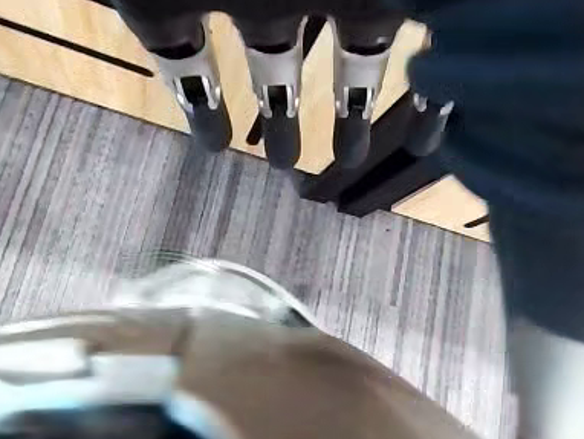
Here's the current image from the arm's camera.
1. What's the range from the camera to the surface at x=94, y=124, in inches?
32.7in
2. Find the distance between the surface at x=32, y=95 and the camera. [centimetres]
82.5cm
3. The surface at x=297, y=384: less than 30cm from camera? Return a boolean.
true
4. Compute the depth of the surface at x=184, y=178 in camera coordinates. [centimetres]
83.6cm
